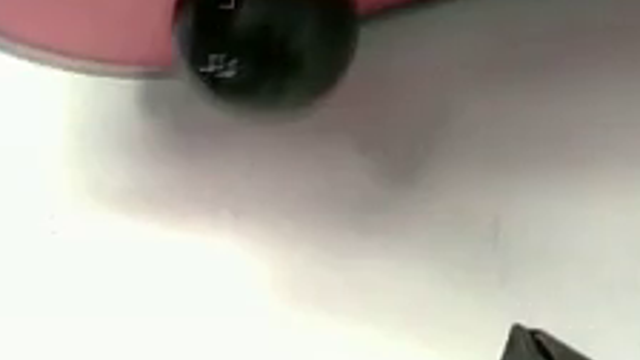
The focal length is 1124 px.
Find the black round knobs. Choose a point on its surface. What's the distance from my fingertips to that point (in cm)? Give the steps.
Where the fingertips would meet: pixel (198, 356), depth ≈ 14.9 cm
Black round knobs: pixel (264, 18), depth ≈ 17.3 cm
Ahead = object depth - fingertip depth = 17.3 - 14.9 = 2.4 cm
Right of the fingertips ≈ 0.9 cm
Down from the fingertips ≈ -4.9 cm
Straight-line distance = √(ahead² + right² + down²) = √(2.4² + 0.9² + (-4.9)²) = 5.5 cm
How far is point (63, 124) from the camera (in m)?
0.31
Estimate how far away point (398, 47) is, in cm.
21.0
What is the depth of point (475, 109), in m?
0.19
